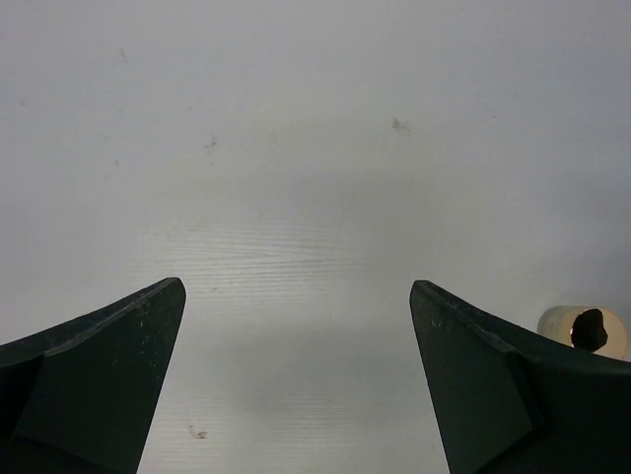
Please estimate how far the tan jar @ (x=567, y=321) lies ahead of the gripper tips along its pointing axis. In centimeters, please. 8.8
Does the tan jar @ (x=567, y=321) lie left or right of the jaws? right
